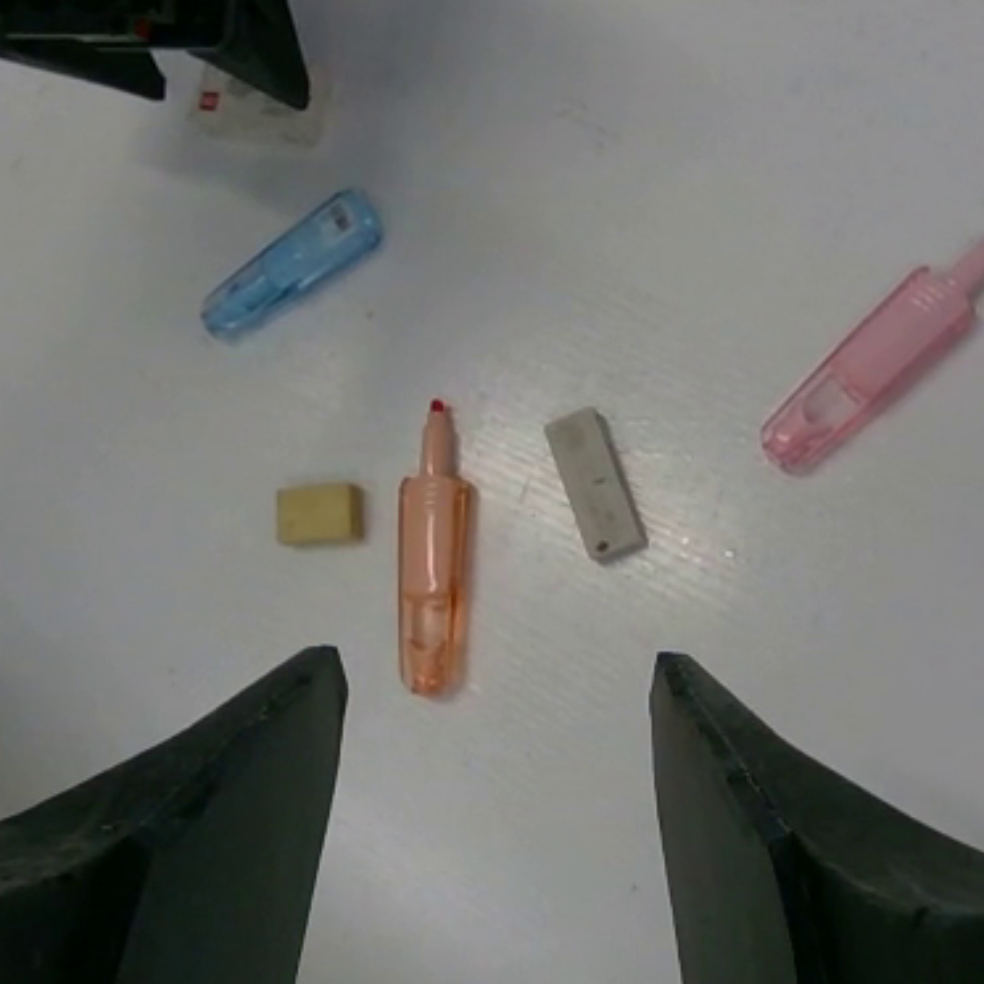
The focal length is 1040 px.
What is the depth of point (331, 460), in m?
0.421
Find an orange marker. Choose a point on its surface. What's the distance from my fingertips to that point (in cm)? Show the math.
Where the fingertips would meet: pixel (491, 674), depth ≈ 14.9 cm
Orange marker: pixel (436, 502), depth ≈ 39.4 cm
Ahead = object depth − fingertip depth = 39.4 − 14.9 = 24.5 cm
Right of the fingertips ≈ -3.0 cm
Down from the fingertips ≈ -3.4 cm
Straight-line distance = √(ahead² + right² + down²) = √(24.5² + (-3.0)² + (-3.4)²) = 24.9 cm
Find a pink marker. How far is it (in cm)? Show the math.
Position in the image: (916, 325)
Opposite edges: (871, 316), (925, 370)
Span in the image = √((925 − 871)² + (370 − 316)²) = 76 px
True span ≈ 2.6 cm
Depth = focal length × true span ÷ span in the image = 1040 × 2.6 ÷ 76 = 35.6 cm
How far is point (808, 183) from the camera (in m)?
0.380
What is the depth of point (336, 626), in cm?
41.2
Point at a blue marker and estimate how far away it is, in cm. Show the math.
Position in the image: (336, 233)
Opposite edges: (208, 330), (371, 208)
Span in the image = √((371 − 208)² + (330 − 208)²) = 204 px
True span ≈ 8.6 cm
Depth = focal length × true span ÷ span in the image = 1040 × 8.6 ÷ 204 = 43.8 cm
